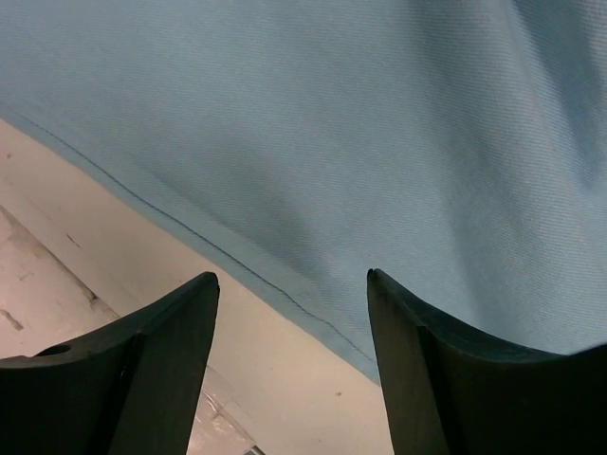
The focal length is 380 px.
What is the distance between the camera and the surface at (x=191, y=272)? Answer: 22.0 cm.
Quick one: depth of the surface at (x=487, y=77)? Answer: 17.2 cm.
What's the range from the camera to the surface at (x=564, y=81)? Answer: 16.9 cm.
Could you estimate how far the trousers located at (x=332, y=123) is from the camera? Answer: 18.7 cm.
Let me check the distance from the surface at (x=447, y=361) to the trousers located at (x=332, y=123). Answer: 14.3 cm.
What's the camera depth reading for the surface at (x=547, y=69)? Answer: 16.9 cm.
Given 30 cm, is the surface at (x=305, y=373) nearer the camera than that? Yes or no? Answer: Yes.
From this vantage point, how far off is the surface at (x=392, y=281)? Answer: 12.8 cm.
